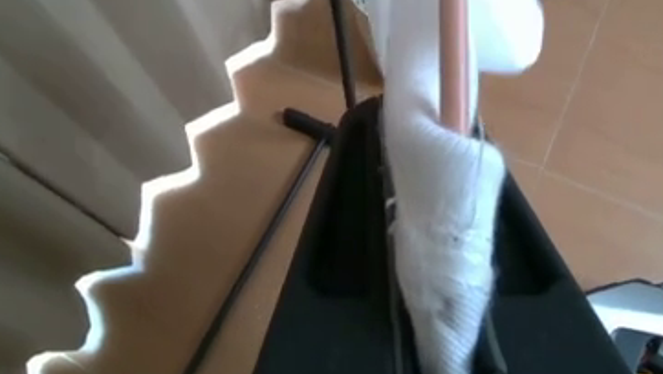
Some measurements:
### Depth estimate for the point at x=121, y=352, please.
(a) 266 centimeters
(b) 134 centimeters
(b)

### Which of the point at x=577, y=81 or the point at x=39, y=303 is the shorter distance from the camera?
(a) the point at x=39, y=303
(b) the point at x=577, y=81
(a)

### Where along the depth axis is the point at x=259, y=77, counting from the camera?
(a) 339 centimeters
(b) 735 centimeters
(c) 156 centimeters
(c)

### How far back from the lens is the point at x=70, y=345?
(a) 92 centimeters
(b) 130 centimeters
(b)

### Give the depth of the point at x=614, y=224 relative to the camera.
(a) 65 centimeters
(b) 32 centimeters
(c) 132 centimeters
(d) 269 centimeters
(c)

